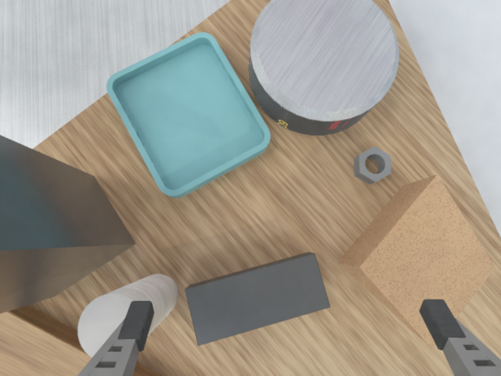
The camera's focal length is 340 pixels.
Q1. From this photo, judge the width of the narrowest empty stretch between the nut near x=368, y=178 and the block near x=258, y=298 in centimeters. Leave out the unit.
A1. 5.6

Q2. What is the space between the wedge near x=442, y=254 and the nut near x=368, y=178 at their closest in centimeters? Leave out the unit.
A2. 1.2

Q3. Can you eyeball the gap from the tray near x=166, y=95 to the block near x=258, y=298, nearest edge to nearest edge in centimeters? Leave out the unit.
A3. 5.2

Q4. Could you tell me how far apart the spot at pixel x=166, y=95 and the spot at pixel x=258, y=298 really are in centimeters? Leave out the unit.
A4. 13.4

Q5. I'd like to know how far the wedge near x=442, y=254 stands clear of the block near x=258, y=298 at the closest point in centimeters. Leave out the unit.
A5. 1.5

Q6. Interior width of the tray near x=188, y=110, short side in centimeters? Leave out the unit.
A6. 6.7

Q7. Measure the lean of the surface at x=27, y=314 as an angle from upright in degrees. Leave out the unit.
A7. 0

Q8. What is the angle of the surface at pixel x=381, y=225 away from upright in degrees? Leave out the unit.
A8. 0

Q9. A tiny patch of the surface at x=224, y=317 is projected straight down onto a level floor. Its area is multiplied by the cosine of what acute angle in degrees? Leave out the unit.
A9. 0

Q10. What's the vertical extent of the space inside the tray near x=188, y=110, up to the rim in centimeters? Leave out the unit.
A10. 0.8

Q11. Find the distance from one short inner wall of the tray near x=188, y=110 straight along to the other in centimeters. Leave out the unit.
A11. 7.8

